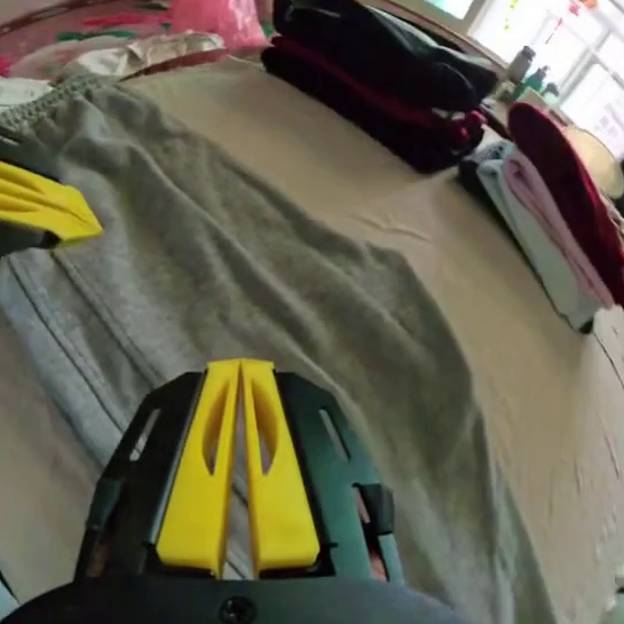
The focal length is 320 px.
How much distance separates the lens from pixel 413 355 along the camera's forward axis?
0.301m

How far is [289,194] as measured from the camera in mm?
390

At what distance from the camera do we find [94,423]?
177 mm

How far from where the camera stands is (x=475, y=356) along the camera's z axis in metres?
0.383

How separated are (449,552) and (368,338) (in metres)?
0.217

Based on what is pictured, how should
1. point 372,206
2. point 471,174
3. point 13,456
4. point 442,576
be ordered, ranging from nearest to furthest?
point 13,456 < point 442,576 < point 372,206 < point 471,174

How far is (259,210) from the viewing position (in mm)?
339

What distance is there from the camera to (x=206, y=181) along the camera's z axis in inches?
12.96

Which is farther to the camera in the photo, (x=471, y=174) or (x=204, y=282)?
(x=471, y=174)

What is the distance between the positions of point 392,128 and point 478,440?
1.638 feet

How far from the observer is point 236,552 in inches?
6.92

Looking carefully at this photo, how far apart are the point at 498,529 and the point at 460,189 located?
55.3 cm

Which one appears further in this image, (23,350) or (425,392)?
(425,392)

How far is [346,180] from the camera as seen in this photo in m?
0.449

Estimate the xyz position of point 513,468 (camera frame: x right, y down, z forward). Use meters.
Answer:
(0.261, 0.176, 0.334)

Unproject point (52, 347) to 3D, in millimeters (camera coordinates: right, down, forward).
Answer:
(-187, 20, 180)

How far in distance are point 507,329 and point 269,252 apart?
1.185 feet

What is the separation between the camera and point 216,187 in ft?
1.088

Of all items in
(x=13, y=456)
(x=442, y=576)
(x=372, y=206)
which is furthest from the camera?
(x=372, y=206)

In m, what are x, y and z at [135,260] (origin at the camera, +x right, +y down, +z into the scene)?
(-0.145, -0.048, 0.241)

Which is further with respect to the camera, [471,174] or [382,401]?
[471,174]

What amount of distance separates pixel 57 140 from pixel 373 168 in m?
0.437

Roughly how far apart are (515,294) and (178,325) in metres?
0.514
